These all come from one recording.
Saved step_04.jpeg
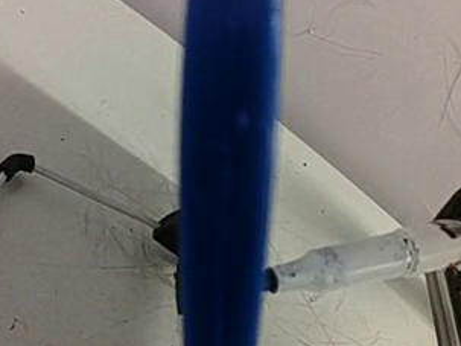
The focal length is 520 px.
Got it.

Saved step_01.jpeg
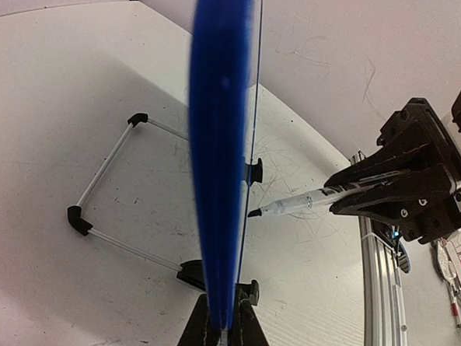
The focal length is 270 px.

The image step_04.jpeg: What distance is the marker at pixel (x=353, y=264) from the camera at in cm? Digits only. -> 8.6
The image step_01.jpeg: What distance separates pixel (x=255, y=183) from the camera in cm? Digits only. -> 34.5
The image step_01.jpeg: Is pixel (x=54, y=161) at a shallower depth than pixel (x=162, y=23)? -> yes
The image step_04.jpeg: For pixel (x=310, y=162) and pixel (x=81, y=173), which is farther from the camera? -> pixel (x=310, y=162)
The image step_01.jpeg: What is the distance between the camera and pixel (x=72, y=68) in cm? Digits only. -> 28.2
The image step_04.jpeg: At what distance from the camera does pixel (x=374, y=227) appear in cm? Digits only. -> 58.9
